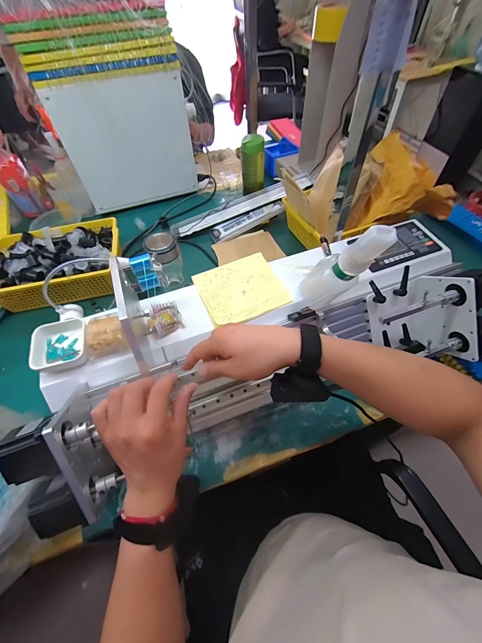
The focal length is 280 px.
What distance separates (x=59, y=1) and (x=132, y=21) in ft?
0.49

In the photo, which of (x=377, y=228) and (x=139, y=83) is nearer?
(x=377, y=228)

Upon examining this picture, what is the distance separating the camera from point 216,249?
32.42 inches

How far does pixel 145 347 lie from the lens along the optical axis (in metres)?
0.42

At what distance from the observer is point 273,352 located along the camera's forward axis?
332 mm

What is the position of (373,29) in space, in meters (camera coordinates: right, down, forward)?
(0.174, -0.383, 0.364)

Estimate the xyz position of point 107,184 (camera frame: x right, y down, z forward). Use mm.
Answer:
(-437, -450, 911)

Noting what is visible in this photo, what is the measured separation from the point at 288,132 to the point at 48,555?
4.940ft

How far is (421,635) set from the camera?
0.20 metres

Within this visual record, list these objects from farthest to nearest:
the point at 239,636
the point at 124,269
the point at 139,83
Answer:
the point at 139,83, the point at 124,269, the point at 239,636

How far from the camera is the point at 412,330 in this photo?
575mm

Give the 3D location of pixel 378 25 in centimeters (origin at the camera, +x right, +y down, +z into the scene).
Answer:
(17.8, -38.2, 35.9)

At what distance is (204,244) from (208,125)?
805 mm

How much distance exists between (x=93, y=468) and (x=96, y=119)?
34.59 inches

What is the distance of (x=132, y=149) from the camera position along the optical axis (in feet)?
2.83

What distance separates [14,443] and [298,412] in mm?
431

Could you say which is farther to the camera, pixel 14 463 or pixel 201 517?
pixel 201 517

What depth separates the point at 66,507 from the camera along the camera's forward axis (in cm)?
33.8

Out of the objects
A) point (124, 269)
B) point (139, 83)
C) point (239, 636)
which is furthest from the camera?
point (139, 83)

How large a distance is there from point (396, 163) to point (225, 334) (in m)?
0.65

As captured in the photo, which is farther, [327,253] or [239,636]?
[327,253]

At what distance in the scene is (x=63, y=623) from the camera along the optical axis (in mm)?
1018

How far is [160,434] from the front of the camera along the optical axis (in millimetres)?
309
